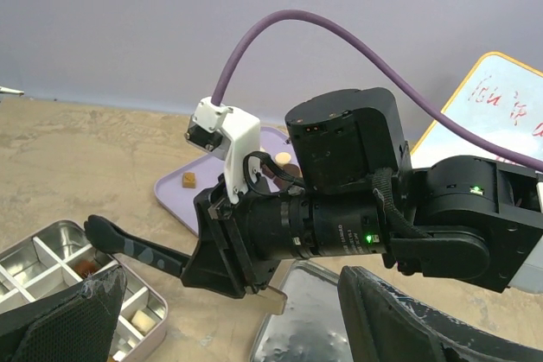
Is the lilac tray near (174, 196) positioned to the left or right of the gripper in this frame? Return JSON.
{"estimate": "left"}
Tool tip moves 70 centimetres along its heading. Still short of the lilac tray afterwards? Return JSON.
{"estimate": false}
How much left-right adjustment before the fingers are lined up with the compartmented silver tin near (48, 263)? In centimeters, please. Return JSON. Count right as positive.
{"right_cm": -23.1}
